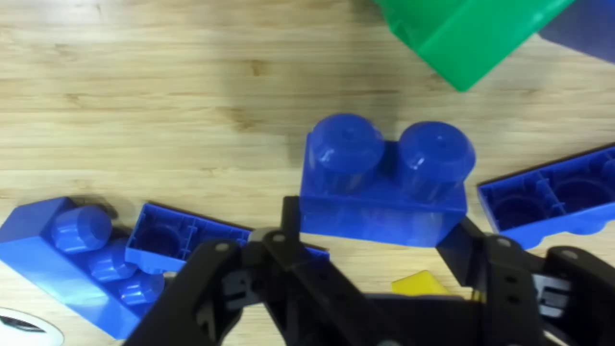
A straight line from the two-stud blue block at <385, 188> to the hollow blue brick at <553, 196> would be 4.5 in long.
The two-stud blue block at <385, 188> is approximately 1.7 in in width.
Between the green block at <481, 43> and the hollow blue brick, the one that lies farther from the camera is the hollow blue brick.
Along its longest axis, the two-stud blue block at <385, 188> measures 2.5 in.
